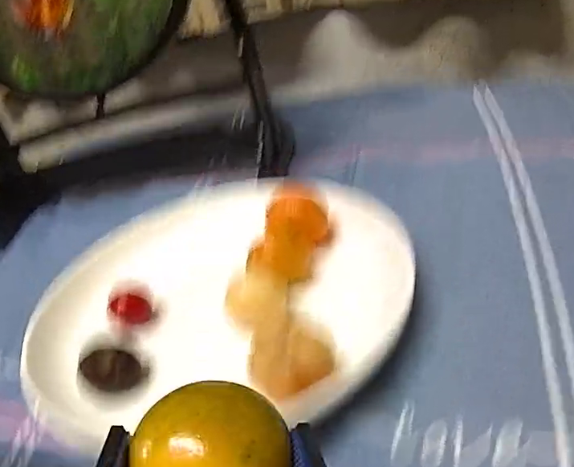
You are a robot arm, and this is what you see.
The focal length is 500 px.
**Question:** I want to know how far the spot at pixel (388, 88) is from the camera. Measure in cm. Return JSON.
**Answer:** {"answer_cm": 60.4}

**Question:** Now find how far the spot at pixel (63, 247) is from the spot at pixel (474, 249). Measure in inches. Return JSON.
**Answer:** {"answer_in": 15.0}

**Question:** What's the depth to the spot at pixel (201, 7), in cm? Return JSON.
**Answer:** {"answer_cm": 88.2}

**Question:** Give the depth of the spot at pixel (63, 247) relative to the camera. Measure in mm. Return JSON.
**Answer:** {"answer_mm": 463}

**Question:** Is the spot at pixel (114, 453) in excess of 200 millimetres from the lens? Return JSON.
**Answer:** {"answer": false}

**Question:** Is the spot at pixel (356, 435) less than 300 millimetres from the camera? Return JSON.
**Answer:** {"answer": true}

